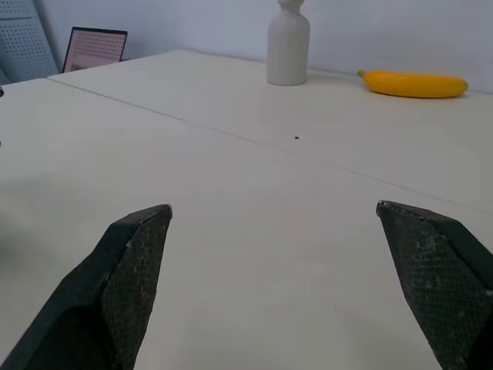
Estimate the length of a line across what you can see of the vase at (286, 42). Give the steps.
True size ≈ 7.7 cm
Endpoints: (267, 42), (309, 43)
Apparent size = √((309 − 267)² + (43 − 42)²) = 42 px
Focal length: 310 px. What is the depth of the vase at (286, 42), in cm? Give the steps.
Depth = focal length × true size ÷ apparent size = 310 × 7.7 ÷ 42 = 56.8 cm
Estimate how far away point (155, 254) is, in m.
0.089
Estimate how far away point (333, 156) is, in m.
0.339
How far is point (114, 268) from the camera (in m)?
0.062
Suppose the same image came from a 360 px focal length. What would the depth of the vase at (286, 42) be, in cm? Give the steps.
Depth = focal length × true size ÷ apparent size = 360 × 7.7 ÷ 42 = 66.0 cm
